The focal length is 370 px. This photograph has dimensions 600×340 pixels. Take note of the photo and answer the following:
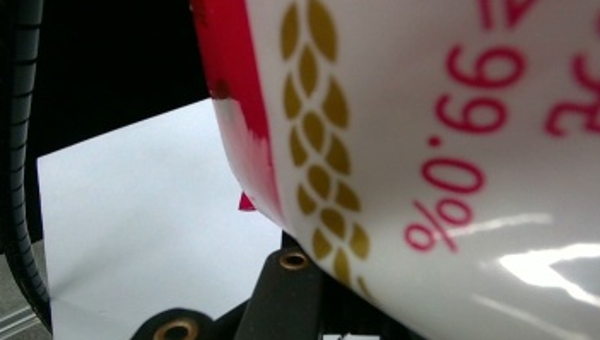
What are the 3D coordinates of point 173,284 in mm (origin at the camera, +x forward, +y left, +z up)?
(221, 76, -69)

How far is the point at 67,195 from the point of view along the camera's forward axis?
0.31 m

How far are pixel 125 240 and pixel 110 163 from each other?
0.371ft

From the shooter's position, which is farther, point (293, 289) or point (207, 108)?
point (207, 108)

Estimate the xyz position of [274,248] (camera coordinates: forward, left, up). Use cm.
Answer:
(23.0, 1.6, -4.9)

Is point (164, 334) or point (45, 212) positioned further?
point (45, 212)

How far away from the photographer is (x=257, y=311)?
0.211 feet

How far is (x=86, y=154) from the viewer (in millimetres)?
359

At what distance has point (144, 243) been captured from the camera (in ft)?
0.83

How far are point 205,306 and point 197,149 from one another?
17.3cm

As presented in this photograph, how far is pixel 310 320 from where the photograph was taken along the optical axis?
2.46 inches

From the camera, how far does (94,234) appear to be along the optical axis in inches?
10.47

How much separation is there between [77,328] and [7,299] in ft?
3.87

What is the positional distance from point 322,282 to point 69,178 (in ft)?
1.09

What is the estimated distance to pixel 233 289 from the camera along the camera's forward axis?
0.21m

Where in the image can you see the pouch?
[465,128]

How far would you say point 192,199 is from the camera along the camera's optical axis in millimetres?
285

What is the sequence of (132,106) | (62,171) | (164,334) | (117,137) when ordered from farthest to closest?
1. (132,106)
2. (117,137)
3. (62,171)
4. (164,334)
